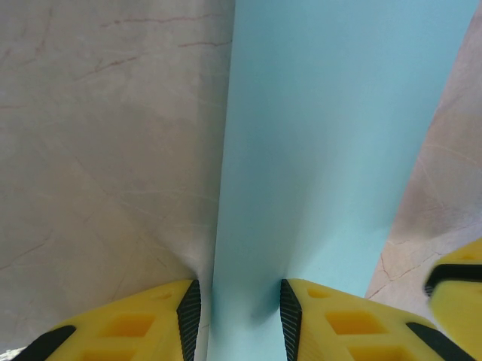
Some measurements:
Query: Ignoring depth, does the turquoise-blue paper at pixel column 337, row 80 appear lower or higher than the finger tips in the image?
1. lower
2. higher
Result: 2
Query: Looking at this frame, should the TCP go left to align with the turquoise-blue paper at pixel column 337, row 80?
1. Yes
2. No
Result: 2
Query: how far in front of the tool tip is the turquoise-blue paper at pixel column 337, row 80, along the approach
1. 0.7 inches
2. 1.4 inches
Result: 1
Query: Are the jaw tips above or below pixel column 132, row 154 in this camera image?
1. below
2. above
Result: 1
